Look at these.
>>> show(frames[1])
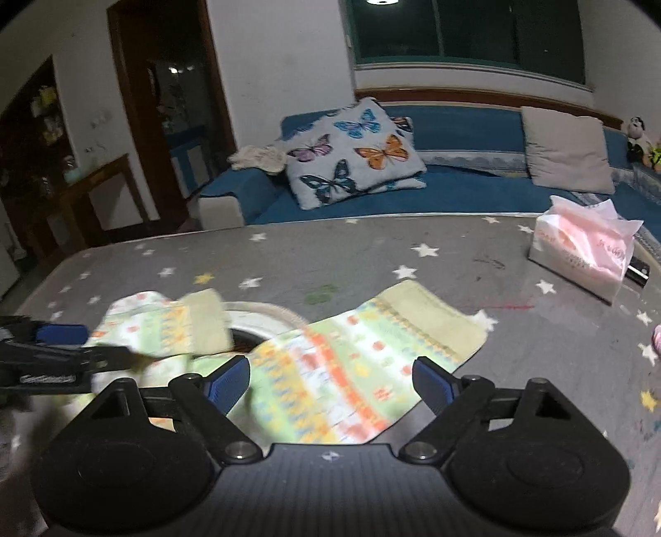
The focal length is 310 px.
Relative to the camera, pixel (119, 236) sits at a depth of eight feet.
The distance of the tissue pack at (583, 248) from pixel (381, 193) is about four feet.
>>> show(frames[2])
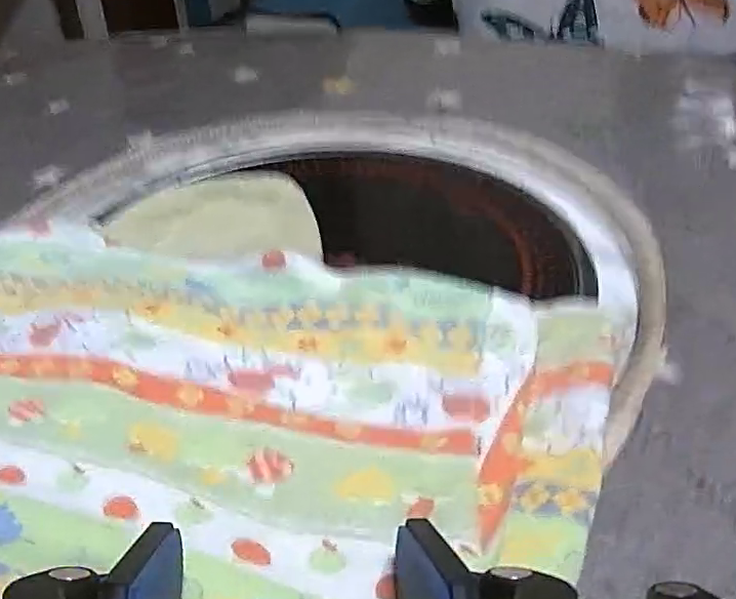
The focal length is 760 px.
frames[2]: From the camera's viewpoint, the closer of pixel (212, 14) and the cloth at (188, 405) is the cloth at (188, 405).
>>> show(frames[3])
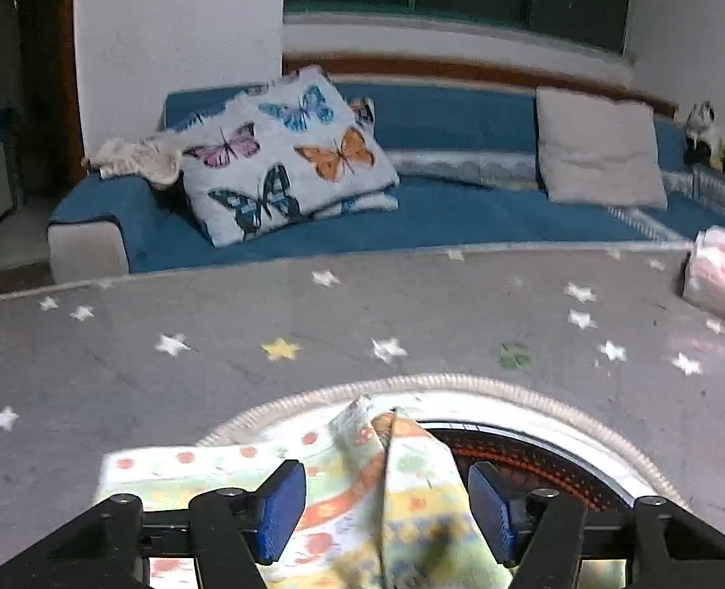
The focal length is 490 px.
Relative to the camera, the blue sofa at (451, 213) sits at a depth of five feet.
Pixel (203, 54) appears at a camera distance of five feet.
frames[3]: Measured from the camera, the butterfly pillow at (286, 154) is four feet away.
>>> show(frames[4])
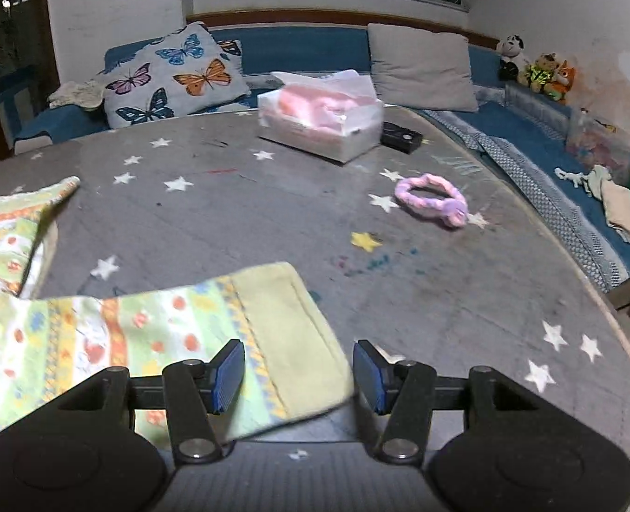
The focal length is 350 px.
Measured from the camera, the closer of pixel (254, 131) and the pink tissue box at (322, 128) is the pink tissue box at (322, 128).
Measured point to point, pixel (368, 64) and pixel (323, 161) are five feet apart.
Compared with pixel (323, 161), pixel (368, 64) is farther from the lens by four feet.
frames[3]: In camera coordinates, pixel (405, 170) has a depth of six feet.
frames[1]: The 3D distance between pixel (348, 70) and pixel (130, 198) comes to six feet.
